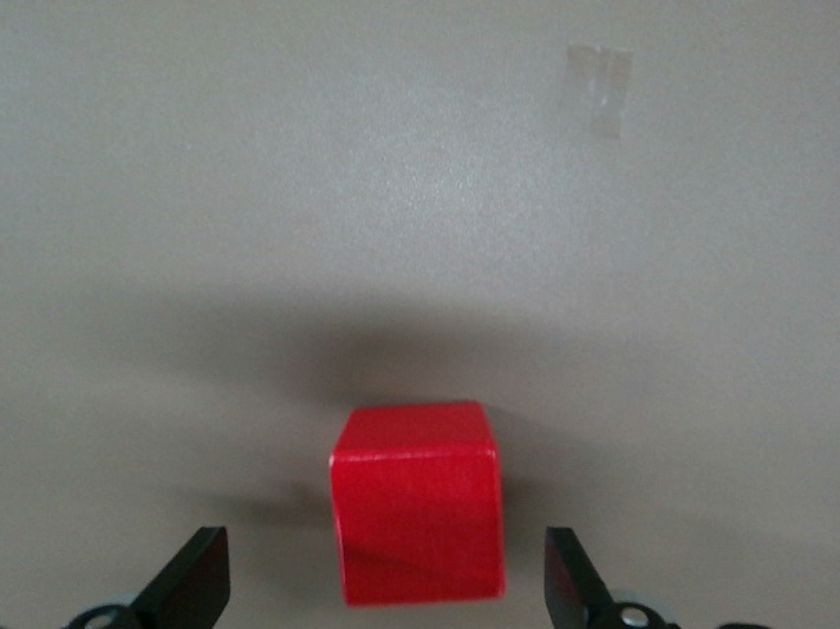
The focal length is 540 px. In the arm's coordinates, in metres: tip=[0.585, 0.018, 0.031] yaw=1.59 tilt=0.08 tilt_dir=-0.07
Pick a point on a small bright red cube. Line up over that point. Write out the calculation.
Small bright red cube: at (417, 502)
Spot straight below the gripper: (387, 540)
Error right in the image ≈ 0.009 m
Error up in the image ≈ 0.016 m
Image right, in the arm's axes = (cos(yaw), sin(yaw)) = (cos(1.59), sin(1.59)) = (-0.019, 1.000)
Image up, in the arm's axes = (-sin(yaw), cos(yaw)) = (-1.000, -0.019)
Move = error right × image right + error up × image up = 0.009 × (-0.019, 1.000) + 0.016 × (-1.000, -0.019) = (-0.016, 0.009) m
Target = tip + move = (0.585, 0.018) + (-0.016, 0.009) = (0.569, 0.027) m
Length of the move = √((-0.016)² + 0.009²) = 0.018 m
Already lined up (within 0.02 m)? 0.018 < 0.02, so yes
